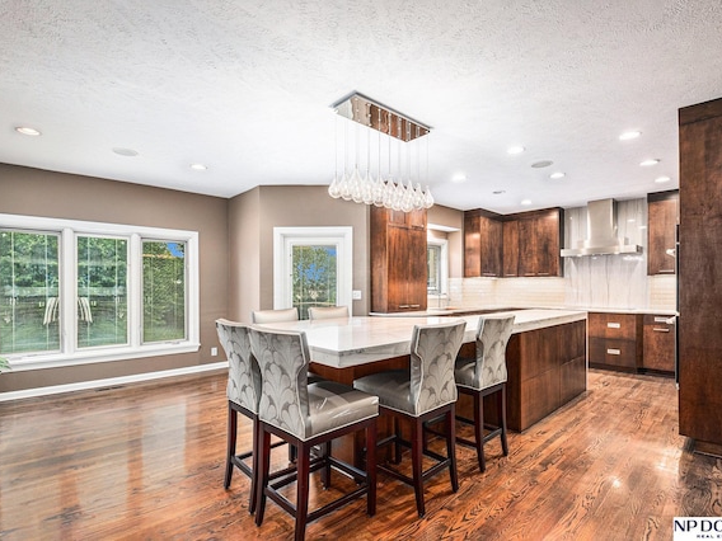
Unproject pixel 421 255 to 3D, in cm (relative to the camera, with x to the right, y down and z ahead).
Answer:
(85, -21, 556)

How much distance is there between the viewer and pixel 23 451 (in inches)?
115

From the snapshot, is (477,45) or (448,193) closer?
(477,45)

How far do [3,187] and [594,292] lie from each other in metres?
7.90

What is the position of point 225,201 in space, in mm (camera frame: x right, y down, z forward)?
(-1982, -1014, 5744)

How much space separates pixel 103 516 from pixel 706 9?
13.0 ft

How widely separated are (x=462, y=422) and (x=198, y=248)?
409cm

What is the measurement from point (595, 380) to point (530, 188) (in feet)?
8.64

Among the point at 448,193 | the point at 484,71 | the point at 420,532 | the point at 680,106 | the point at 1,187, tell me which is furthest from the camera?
the point at 448,193

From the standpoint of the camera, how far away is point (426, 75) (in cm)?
241

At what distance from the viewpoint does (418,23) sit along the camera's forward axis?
1.93m

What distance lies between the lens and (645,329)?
17.7ft

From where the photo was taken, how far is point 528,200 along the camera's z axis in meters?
6.03

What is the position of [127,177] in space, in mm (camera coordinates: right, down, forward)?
(-2762, -1106, 4641)

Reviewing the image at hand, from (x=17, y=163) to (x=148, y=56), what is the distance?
302cm

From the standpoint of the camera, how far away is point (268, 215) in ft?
16.6

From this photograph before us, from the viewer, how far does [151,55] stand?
7.18ft

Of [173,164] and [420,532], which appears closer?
[420,532]

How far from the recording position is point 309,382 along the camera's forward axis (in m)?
2.53

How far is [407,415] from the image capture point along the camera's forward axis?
2.12m

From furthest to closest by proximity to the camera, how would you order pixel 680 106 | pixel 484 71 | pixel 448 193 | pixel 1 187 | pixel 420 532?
pixel 448 193 → pixel 1 187 → pixel 680 106 → pixel 484 71 → pixel 420 532

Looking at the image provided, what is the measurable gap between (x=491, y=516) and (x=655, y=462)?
1.46 meters

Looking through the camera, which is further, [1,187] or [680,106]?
[1,187]
